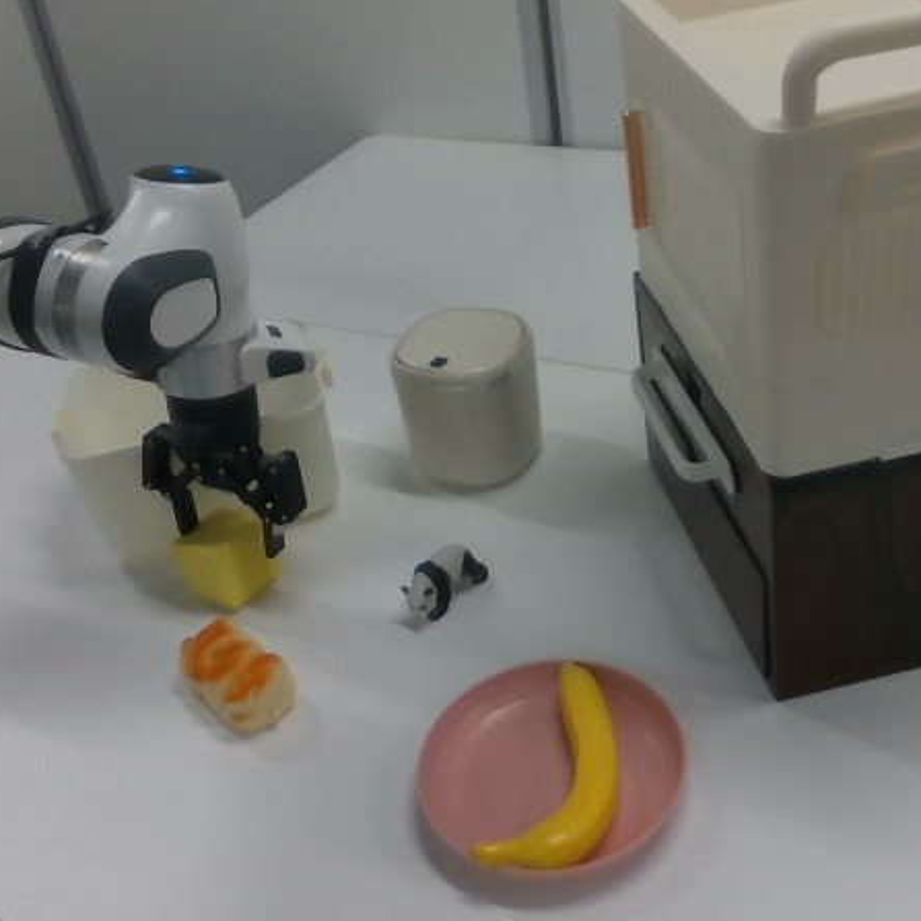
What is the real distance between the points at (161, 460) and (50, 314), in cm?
24.2
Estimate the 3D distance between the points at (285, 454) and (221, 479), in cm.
6.1
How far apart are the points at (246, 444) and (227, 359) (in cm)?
8.7
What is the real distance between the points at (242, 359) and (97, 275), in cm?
15.7
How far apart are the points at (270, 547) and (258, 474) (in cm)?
6.5
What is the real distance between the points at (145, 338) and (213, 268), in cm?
9.4
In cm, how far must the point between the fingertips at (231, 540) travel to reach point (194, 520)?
4.5
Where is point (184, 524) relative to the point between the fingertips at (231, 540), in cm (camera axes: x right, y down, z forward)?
-4.4, -1.5, 0.2
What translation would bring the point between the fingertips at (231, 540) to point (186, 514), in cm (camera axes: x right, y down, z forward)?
-4.2, -2.4, 0.2
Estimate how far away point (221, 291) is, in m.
0.979
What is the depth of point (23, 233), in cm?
93.1
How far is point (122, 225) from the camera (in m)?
0.919
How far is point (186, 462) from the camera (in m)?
1.095
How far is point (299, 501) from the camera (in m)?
1.091
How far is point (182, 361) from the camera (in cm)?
99.8
